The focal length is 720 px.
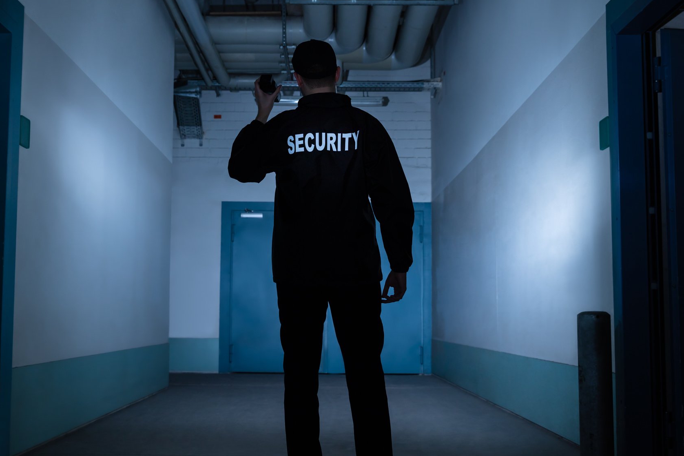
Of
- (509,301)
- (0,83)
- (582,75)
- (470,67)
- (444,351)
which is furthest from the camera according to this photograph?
(444,351)

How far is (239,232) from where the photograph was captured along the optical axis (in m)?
8.23

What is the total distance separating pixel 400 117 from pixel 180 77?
2540 millimetres

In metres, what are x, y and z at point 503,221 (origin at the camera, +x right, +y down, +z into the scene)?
(1.11, -0.04, 5.10)

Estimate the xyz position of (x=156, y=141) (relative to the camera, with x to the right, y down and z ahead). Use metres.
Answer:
(-1.55, -0.72, 5.96)

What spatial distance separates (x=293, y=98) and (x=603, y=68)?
4905mm

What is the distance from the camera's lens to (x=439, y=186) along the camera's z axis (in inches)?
304

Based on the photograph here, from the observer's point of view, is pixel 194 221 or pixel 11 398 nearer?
pixel 11 398

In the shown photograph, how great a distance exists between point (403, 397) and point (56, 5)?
376 centimetres

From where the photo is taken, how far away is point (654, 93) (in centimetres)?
306

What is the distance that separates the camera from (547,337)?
413 centimetres

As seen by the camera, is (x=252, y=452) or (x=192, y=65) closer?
(x=252, y=452)

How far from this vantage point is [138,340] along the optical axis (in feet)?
17.4

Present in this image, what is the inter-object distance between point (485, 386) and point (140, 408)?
8.39 feet

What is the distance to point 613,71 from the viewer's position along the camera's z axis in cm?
309

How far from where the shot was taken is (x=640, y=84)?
307 centimetres

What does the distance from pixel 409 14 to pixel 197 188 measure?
3.19m

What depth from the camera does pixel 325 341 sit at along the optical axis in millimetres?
7972

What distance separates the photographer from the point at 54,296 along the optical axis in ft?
11.7

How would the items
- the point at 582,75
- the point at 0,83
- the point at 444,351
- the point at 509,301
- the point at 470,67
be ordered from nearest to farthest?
the point at 0,83
the point at 582,75
the point at 509,301
the point at 470,67
the point at 444,351

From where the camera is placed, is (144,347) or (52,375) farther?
(144,347)

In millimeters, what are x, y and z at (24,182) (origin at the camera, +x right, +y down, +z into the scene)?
(-1436, -204, 3194)

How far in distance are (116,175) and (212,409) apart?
170 cm
